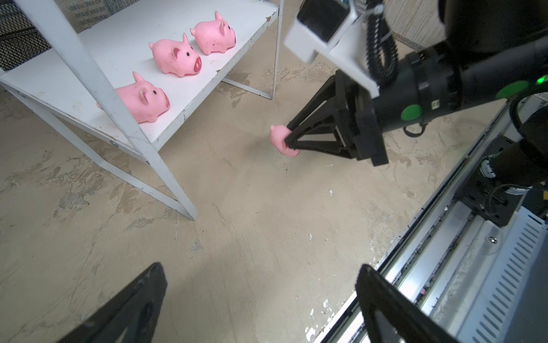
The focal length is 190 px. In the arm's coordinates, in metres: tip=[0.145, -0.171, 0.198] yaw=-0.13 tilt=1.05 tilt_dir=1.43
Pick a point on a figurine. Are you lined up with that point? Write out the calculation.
Figurine: pixel (280, 131)
Going straight down, the gripper lands at: (258, 292)
Offset right in the picture ≈ 0.026 m
Offset up in the picture ≈ 0.162 m
Picture right, in the arm's axes = (cos(yaw), sin(yaw)) = (cos(-0.13), sin(-0.13)) = (0.992, -0.130)
Picture up, in the arm's axes = (-sin(yaw), cos(yaw)) = (0.130, 0.992)
Move = offset right × picture right + offset up × picture up = 0.026 × (0.992, -0.130) + 0.162 × (0.130, 0.992) = (0.047, 0.157) m
Goal = tip + move = (0.145, -0.171) + (0.047, 0.157) = (0.192, -0.014) m
Length of the move = √(0.047² + 0.157²) = 0.164 m
Lined up (within 0.02 m)? 0.164 ≥ 0.02, so no
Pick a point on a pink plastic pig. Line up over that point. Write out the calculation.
Pink plastic pig: pixel (214, 35)
Going straight down, the gripper lands at: (258, 292)
Offset right in the picture ≈ -0.052 m
Offset up in the picture ≈ 0.219 m
Picture right, in the arm's axes = (cos(yaw), sin(yaw)) = (cos(-0.13), sin(-0.13)) = (0.992, -0.130)
Picture up, in the arm's axes = (-sin(yaw), cos(yaw)) = (0.130, 0.992)
Move = offset right × picture right + offset up × picture up = -0.052 × (0.992, -0.130) + 0.219 × (0.130, 0.992) = (-0.023, 0.224) m
Goal = tip + move = (0.145, -0.171) + (-0.023, 0.224) = (0.122, 0.053) m
Length of the move = √((-0.023)² + 0.224²) = 0.225 m
Lined up already (within 0.02 m)? 0.225 ≥ 0.02, so no
